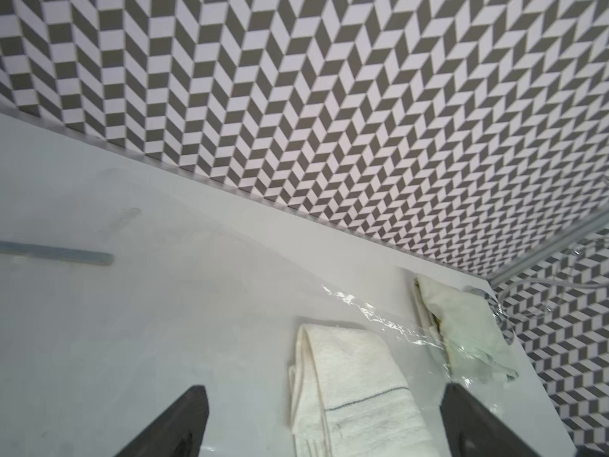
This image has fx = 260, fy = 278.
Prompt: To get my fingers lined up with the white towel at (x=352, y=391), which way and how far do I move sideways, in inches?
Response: Around 2.8 in to the right.

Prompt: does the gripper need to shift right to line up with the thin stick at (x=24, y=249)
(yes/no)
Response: No

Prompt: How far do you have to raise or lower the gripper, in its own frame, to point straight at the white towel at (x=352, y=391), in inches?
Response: Move 9.9 in down.

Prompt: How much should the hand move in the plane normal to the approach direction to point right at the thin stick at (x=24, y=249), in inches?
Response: Move 11.7 in to the left and 1.9 in down.

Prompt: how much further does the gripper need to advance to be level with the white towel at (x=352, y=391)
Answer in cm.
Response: Close to 16.1 cm.

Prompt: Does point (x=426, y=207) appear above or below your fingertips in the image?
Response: Point (x=426, y=207) appears above the fingertips in the image.

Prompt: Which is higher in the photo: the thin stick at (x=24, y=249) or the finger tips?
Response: The thin stick at (x=24, y=249) is higher in the photo.

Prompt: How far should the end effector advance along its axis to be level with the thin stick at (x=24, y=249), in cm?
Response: About 17.6 cm.

